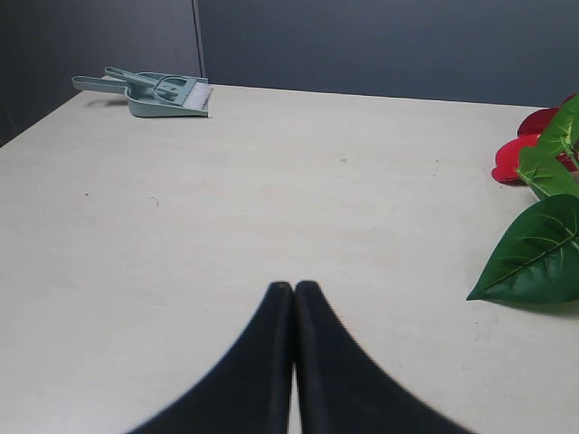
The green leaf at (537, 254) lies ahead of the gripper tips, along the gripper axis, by 19.8 centimeters.
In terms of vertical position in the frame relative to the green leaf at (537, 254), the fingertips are further down.
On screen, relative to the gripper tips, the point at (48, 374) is lower.
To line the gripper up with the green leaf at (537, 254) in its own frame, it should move 18.4 centimeters to the right and 8.6 centimeters down.
